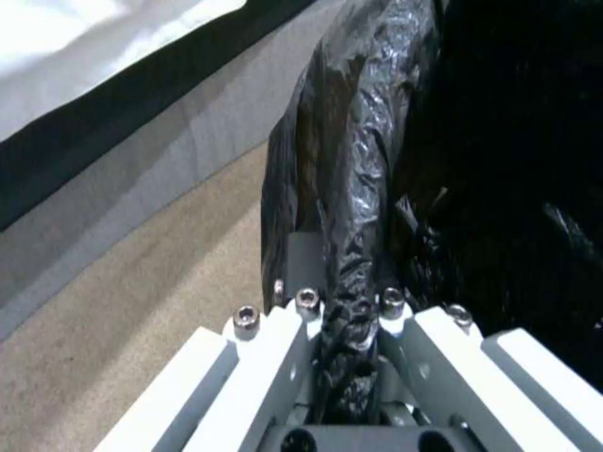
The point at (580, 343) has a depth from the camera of 7.5 in.
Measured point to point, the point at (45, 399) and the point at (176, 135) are 12.9 in apart.
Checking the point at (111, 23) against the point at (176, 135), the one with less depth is the point at (111, 23).
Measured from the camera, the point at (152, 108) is 14.6 in away.
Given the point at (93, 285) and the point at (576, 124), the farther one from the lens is the point at (93, 285).
